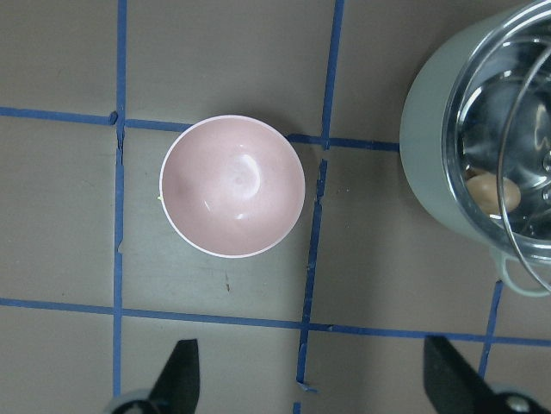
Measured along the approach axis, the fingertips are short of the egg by 26.5 cm.
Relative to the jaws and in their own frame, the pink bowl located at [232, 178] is 6.5 cm to the left, 5.9 cm up and 31.5 cm forward.
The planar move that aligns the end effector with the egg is 20.1 cm to the right and 5.3 cm up.
